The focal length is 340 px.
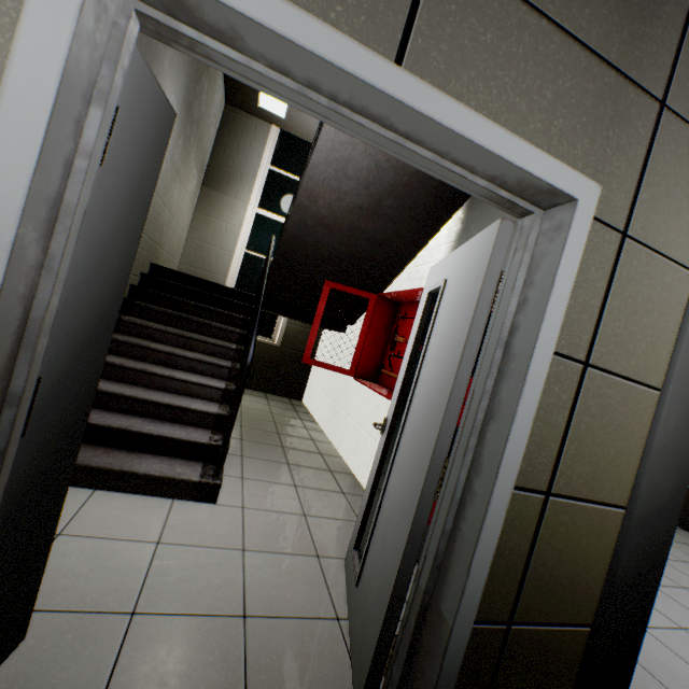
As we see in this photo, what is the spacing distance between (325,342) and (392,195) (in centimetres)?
385

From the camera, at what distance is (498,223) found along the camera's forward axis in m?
1.37

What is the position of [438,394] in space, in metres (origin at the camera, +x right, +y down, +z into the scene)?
(0.41, 0.22, 1.49)

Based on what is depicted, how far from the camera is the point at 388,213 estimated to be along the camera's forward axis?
3.55m

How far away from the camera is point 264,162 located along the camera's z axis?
21.9ft

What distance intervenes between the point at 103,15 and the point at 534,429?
1.68 m

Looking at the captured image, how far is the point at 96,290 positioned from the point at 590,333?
5.67 ft

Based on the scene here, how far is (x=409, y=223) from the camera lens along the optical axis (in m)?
3.63

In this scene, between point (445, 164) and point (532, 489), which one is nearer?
point (445, 164)

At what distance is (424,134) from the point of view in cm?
103

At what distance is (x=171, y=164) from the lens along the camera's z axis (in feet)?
14.3

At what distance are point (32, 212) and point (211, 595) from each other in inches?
73.9

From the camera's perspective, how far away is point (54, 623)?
4.62 ft

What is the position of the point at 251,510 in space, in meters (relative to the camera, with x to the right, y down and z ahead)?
(-0.71, 1.28, 2.64)

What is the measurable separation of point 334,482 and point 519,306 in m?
2.95

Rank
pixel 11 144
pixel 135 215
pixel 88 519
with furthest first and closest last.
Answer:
pixel 88 519 → pixel 135 215 → pixel 11 144

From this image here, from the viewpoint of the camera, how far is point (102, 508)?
2.18 metres

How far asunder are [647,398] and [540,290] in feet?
2.36

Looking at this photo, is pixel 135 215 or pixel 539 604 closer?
pixel 135 215

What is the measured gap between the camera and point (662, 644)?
247 cm

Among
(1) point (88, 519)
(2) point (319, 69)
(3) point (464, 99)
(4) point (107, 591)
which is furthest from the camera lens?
(1) point (88, 519)

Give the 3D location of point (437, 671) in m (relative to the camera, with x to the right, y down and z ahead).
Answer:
(0.31, 1.08, 1.14)

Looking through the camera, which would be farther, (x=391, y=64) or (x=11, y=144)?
(x=391, y=64)
